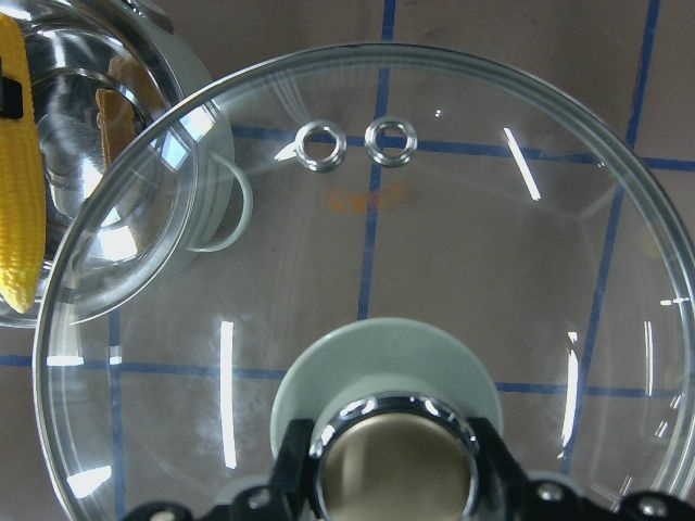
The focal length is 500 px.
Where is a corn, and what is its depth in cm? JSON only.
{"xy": [23, 203], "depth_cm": 30.8}
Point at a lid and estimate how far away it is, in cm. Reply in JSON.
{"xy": [215, 263], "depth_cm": 43.8}
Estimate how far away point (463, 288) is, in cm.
45.3
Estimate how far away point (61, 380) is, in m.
0.184
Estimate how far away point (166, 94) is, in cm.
32.8
